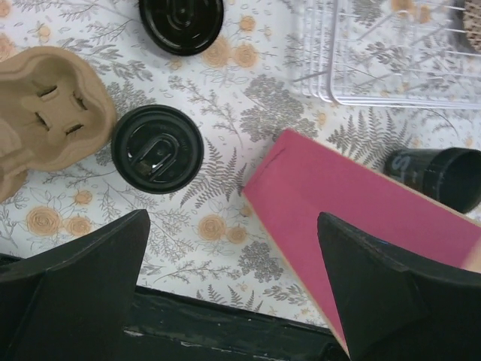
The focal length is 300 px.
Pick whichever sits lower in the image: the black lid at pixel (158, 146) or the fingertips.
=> The fingertips
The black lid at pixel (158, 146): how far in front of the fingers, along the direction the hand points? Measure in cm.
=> Approximately 12.4 cm
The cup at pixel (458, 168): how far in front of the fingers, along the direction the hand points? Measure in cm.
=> Approximately 19.1 cm
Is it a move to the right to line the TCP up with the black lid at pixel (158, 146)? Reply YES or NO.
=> NO
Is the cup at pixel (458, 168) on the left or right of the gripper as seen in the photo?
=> Right
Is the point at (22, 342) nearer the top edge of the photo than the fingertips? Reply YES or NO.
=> NO
